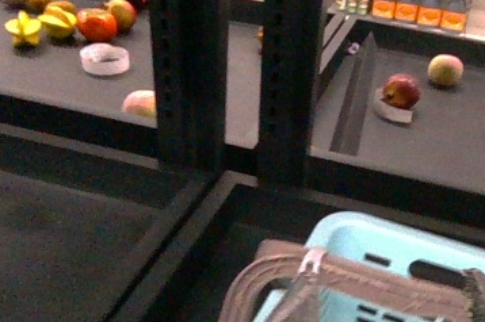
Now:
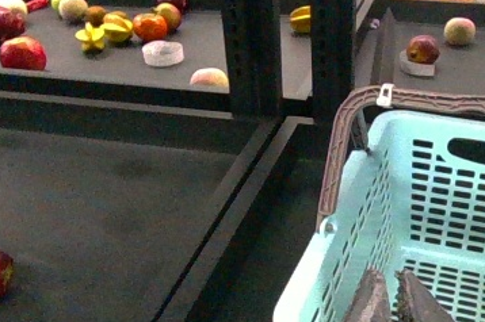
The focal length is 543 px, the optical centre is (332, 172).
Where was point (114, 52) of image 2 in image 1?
[50, 49]
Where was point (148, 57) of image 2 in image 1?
[86, 63]
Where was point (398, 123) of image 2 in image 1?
[348, 231]
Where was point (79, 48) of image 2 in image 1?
[9, 40]
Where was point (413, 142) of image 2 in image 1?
[365, 257]
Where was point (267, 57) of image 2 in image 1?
[207, 99]
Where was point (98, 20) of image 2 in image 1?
[40, 8]
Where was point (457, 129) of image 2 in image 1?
[423, 248]
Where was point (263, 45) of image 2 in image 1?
[202, 84]
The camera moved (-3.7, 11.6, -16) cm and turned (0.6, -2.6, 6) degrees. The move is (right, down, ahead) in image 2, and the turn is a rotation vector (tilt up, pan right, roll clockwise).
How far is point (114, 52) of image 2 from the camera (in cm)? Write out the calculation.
Same point in image 1: (50, 49)
Lens distortion: small
With the camera's turn undone = (50, 49) rotated by (-0.6, 2.6, -6) degrees = (70, 86)
Disparity in x = 70 − 114 = -44 px
Pixels from centre = 70 − 332 = -262 px
Depth = (focal length × move right − pixels from centre × move ahead) ÷ disparity = (543 × (-3.7) − (-262) × (-16)) ÷ (-44) = (-2009.1 − 4192) ÷ (-44) = -6201.1 ÷ (-44) = 140.9 cm
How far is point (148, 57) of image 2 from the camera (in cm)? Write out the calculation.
Same point in image 1: (86, 63)
Lens distortion: small
With the camera's turn undone = (86, 63) rotated by (-0.6, 2.6, -6) degrees = (106, 95)
Disparity in x = 106 − 148 = -42 px
Pixels from centre = 106 − 332 = -226 px
Depth = (focal length × move right − pixels from centre × move ahead) ÷ disparity = (543 × (-3.7) − (-226) × (-16)) ÷ (-42) = (-2009.1 − 3616) ÷ (-42) = -5625.1 ÷ (-42) = 133.9 cm
